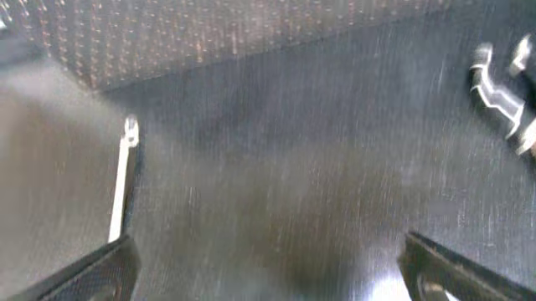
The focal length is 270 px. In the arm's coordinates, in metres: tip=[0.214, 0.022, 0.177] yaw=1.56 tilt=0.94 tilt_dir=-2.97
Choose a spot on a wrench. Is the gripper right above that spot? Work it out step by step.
Wrench: pixel (123, 181)
Where the gripper would land: (308, 272)
Gap right in the picture: about -0.227 m
Gap up in the picture: about 0.100 m
Picture right, in the arm's axes = (cos(yaw), sin(yaw)) = (cos(1.56), sin(1.56)) = (0.011, 1.000)
Picture up, in the arm's axes = (-sin(yaw), cos(yaw)) = (-1.000, 0.011)
Move = gap right * picture right + gap up * picture up = -0.227 * (0.011, 1.000) + 0.100 * (-1.000, 0.011) = (-0.102, -0.226) m
Target = tip + move = (0.214, 0.022) + (-0.102, -0.226) = (0.112, -0.204) m
Distance to move = sqrt((-0.102)^2 + (-0.226)^2) = 0.248 m
Lined up (within 0.02 m)? 0.248 >= 0.02, so no
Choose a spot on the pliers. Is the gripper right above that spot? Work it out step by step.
Pliers: pixel (502, 92)
Where the gripper would land: (308, 272)
Gap right in the picture: about 0.204 m
Gap up in the picture: about 0.172 m
Picture right, in the arm's axes = (cos(yaw), sin(yaw)) = (cos(1.56), sin(1.56)) = (0.011, 1.000)
Picture up, in the arm's axes = (-sin(yaw), cos(yaw)) = (-1.000, 0.011)
Move = gap right * picture right + gap up * picture up = 0.204 * (0.011, 1.000) + 0.172 * (-1.000, 0.011) = (-0.170, 0.206) m
Target = tip + move = (0.214, 0.022) + (-0.170, 0.206) = (0.044, 0.228) m
Distance to move = sqrt((-0.170)^2 + 0.206^2) = 0.267 m
Lined up (within 0.02 m)? 0.267 >= 0.02, so no
